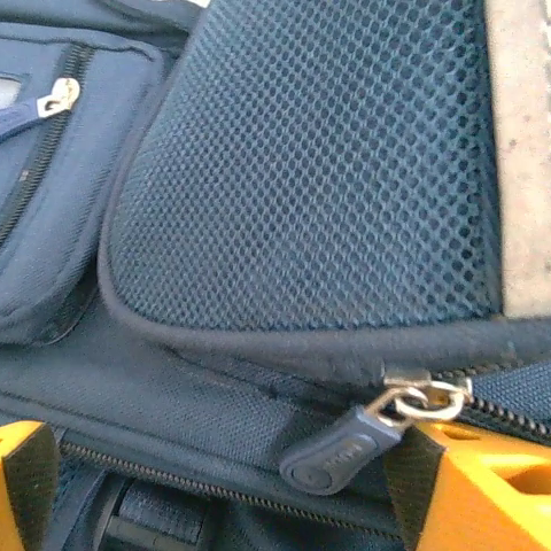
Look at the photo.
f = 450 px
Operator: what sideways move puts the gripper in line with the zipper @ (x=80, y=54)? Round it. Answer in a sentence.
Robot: The lateral offset of the zipper @ (x=80, y=54) from the gripper fingertips is 5 centimeters left.
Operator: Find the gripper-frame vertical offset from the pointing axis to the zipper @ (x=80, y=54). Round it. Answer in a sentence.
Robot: The up/down offset of the zipper @ (x=80, y=54) from the tool axis, in the end effector's frame, is 7 centimeters up.
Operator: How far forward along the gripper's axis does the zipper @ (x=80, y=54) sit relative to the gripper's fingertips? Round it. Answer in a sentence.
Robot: The approach depth from the fingertips to the zipper @ (x=80, y=54) is about 11 centimeters.
